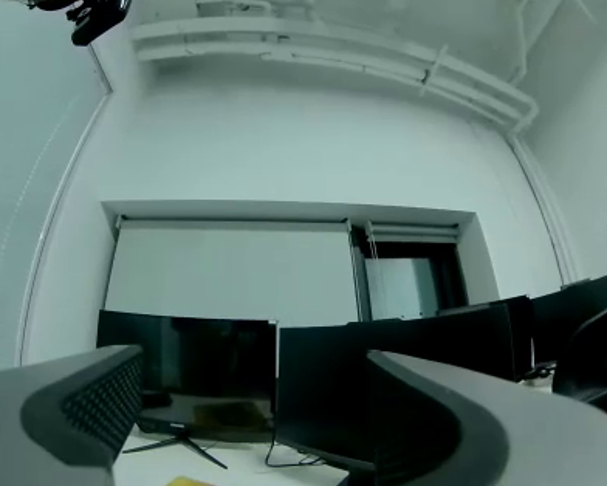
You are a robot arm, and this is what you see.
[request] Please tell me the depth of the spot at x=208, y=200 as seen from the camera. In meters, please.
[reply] roughly 1.02 meters
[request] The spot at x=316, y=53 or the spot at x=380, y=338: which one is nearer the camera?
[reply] the spot at x=380, y=338
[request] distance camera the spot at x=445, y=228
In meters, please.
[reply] roughly 1.48 meters
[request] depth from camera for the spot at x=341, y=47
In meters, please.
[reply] roughly 1.31 meters
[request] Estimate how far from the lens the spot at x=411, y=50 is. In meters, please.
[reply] roughly 1.30 meters
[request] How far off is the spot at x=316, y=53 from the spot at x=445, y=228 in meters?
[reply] roughly 1.37 meters
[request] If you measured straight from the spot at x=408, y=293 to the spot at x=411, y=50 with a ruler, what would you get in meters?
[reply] roughly 1.63 meters
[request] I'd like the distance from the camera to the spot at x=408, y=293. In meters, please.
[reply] roughly 1.58 meters
